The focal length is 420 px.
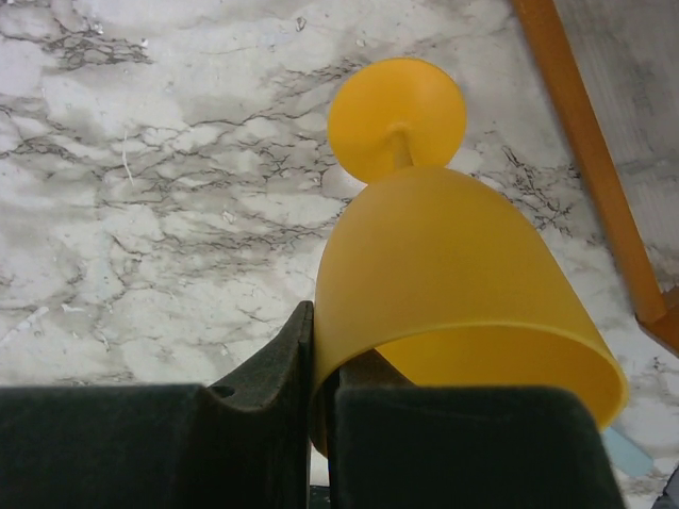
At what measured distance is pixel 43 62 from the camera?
0.904ft

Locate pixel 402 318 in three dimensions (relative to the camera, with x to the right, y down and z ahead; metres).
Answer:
(0.014, 0.014, 0.091)

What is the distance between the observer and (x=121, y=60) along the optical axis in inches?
10.92

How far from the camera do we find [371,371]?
0.084m

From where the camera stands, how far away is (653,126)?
30.6 centimetres

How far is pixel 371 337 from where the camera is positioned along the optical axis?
0.299 ft

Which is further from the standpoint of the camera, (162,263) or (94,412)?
(162,263)

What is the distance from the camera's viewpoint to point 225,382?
7.9 cm

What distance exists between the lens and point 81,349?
35.8cm

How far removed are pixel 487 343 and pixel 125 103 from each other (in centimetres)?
28.0

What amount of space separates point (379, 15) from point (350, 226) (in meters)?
0.208

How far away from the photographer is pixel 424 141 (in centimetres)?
22.9

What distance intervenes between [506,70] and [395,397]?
31.3 centimetres

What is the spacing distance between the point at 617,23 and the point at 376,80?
0.197m

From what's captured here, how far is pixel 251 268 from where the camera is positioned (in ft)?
1.105

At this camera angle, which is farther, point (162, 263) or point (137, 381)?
point (137, 381)

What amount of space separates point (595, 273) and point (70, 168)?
1.388 feet

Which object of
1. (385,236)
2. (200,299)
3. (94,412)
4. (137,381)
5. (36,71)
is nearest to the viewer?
(94,412)

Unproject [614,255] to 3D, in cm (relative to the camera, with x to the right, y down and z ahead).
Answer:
(21.9, 0.0, 32.9)

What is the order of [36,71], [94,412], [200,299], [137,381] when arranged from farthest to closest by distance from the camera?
[137,381] → [200,299] → [36,71] → [94,412]

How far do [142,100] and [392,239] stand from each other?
252 millimetres

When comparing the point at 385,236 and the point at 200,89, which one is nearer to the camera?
the point at 385,236

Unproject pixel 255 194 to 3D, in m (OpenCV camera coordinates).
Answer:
(-0.063, -0.045, 0.315)
